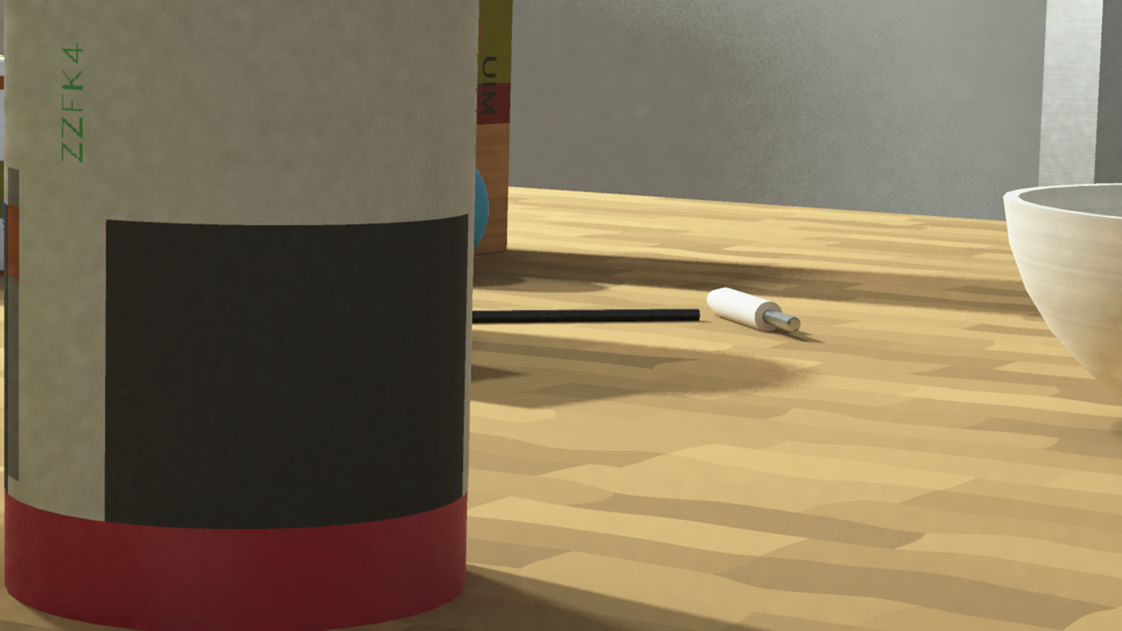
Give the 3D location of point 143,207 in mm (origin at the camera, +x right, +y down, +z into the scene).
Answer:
(-57, -15, 370)

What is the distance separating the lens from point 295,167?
36.9 cm

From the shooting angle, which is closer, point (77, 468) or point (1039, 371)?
point (77, 468)

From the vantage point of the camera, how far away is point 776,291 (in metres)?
0.827

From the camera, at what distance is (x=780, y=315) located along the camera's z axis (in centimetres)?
71.8

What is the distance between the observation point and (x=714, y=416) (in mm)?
580

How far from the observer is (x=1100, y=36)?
2999 mm

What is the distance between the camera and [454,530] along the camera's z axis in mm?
399

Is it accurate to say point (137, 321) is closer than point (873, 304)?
Yes

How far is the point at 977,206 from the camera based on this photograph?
11.154 ft

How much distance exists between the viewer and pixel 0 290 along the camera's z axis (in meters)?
0.778

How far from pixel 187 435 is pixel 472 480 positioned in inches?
5.15

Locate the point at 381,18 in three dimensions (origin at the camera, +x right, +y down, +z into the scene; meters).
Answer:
(-0.025, -0.041, 0.373)

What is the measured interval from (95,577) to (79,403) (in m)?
0.025

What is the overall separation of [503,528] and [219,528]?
9.0cm

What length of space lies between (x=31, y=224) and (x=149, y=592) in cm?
5.5

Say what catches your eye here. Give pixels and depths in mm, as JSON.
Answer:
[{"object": "plug", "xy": [751, 311], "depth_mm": 729}]
